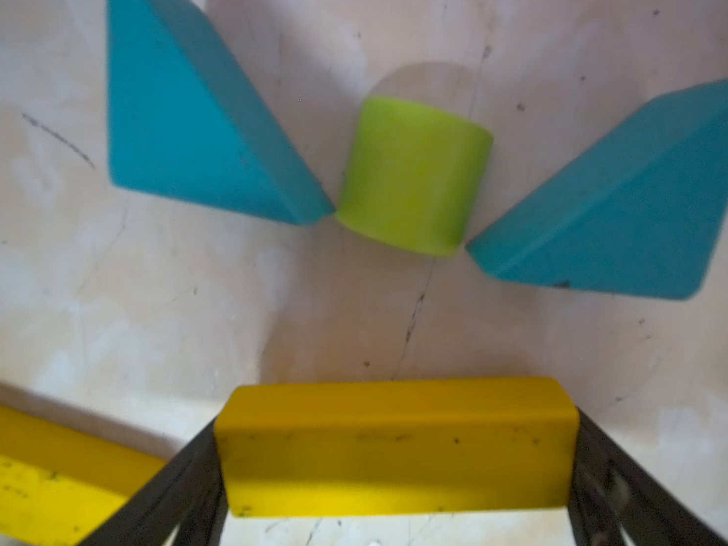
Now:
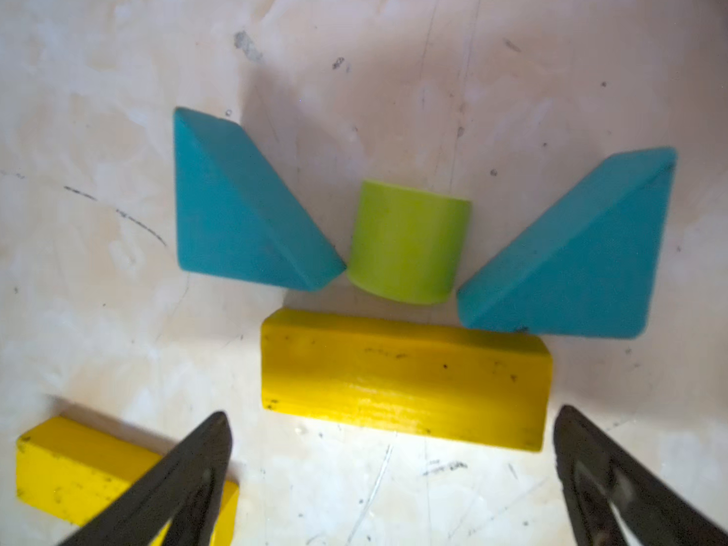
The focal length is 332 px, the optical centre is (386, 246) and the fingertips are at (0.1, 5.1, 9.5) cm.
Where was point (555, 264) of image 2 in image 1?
[605, 207]
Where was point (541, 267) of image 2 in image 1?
[588, 210]
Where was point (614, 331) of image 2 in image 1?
[666, 290]
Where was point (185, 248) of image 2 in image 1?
[120, 156]
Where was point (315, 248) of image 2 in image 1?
[300, 177]
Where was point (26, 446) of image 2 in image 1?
out of view
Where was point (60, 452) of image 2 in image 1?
out of view
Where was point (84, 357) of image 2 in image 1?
out of view
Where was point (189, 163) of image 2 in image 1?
[129, 28]
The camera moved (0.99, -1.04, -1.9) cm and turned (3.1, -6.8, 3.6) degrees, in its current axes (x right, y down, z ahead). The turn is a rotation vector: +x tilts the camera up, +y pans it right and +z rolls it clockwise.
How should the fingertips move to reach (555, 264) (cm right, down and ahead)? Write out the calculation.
In image 1: (605, 207)
Lens distortion: small
With the camera's turn undone = (605, 207) rotated by (-3.1, 6.8, -3.6) degrees = (662, 206)
Parallax in x = 662 - 555 = 107 px
Pixels from centre = 662 - 386 = 276 px
Depth = (focal length * move right - pixels from centre * move ahead) / parallax = (332 * 0.99 - 276 * (-1.9)) / 107 = (328.68 - (-524.4)) / 107 = 853.08 / 107 = 8.0 cm
Right of the camera = (x - centre x) * depth / focal length = (555 - 386) * 8.0 / 332 = 4.1 cm
Down from the camera = (y - centre y) * depth / focal length = (264 - 246) * 8.0 / 332 = 0.4 cm
From the fingertips = (right, down, depth) - fingertips = (4.1, 0.4, 8.0) - (0.1, 5.1, 9.5) = (4.0, -4.7, -1.5) cm
Would closing now pinch that exact spot? no
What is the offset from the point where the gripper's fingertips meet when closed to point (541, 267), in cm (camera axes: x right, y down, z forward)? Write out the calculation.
In image 1: (588, 210)
Lens distortion: small
With the camera's turn undone = (588, 210) rotated by (-3.1, 6.8, -3.6) degrees = (643, 211)
Parallax in x = 643 - 541 = 102 px
Pixels from centre = 643 - 386 = 257 px
Depth = (focal length * move right - pixels from centre * move ahead) / parallax = (332 * 0.99 - 257 * (-1.9)) / 102 = (328.68 - (-488.3)) / 102 = 816.98 / 102 = 8.0 cm
Right of the camera = (x - centre x) * depth / focal length = (541 - 386) * 8.0 / 332 = 3.7 cm
Down from the camera = (y - centre y) * depth / focal length = (267 - 246) * 8.0 / 332 = 0.5 cm
From the fingertips = (right, down, depth) - fingertips = (3.7, 0.5, 8.0) - (0.1, 5.1, 9.5) = (3.6, -4.6, -1.5) cm
Would closing now pinch that exact spot? no
